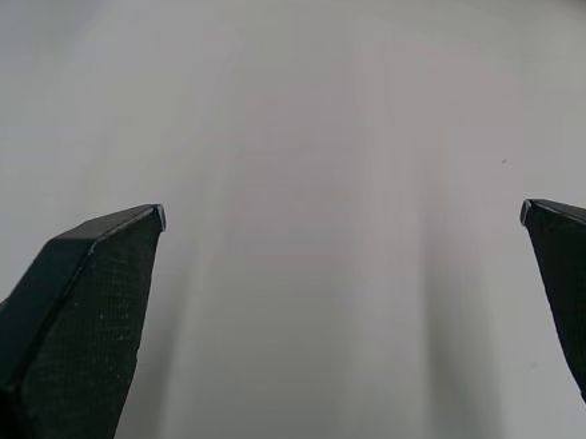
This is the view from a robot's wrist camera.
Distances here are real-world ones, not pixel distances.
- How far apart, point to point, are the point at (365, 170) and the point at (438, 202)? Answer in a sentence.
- As the crow flies, the point at (365, 170) to the point at (438, 202) is 2.8 cm.
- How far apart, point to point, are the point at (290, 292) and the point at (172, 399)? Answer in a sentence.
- As the crow flies, the point at (290, 292) to the point at (172, 399) is 4.3 cm.
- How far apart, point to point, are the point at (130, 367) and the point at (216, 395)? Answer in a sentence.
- As the crow flies, the point at (130, 367) to the point at (216, 395) is 5.9 cm.
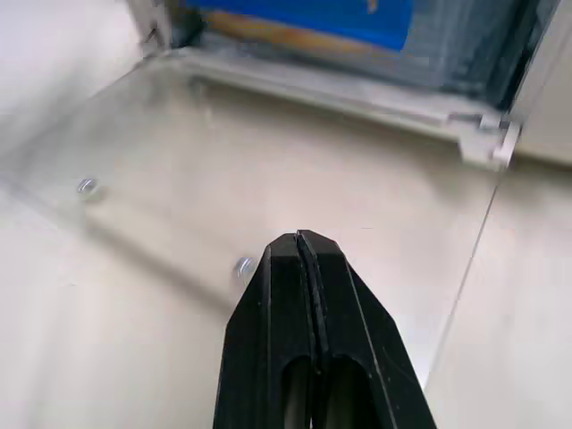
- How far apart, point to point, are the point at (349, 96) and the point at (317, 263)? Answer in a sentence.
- As the crow flies, the point at (349, 96) to the point at (317, 263) is 14.3 cm.
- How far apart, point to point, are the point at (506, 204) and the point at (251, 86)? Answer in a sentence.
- As the crow flies, the point at (506, 204) to the point at (251, 86) is 16.0 cm.
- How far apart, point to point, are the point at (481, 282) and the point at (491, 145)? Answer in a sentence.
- As the crow flies, the point at (481, 282) to the point at (491, 145) is 6.3 cm.
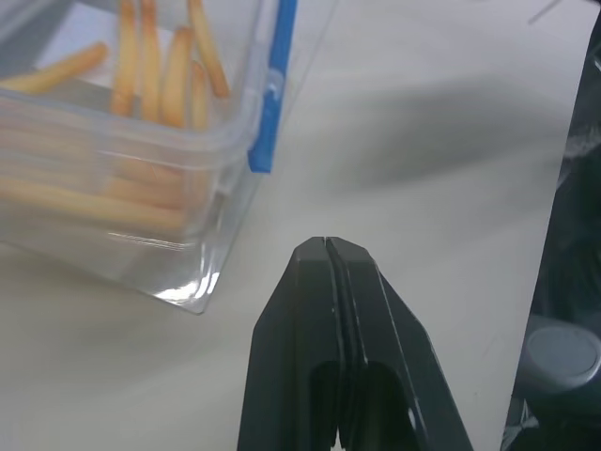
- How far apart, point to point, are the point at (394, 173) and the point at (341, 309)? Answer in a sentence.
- As the crow flies, the point at (394, 173) to the point at (341, 309) is 18.2 cm.
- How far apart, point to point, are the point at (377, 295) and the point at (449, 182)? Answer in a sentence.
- As the crow flies, the point at (377, 295) to the point at (449, 182) is 19.6 cm.
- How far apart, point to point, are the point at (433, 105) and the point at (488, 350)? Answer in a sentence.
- As the crow flies, the point at (433, 105) to the point at (488, 350) is 17.4 cm.
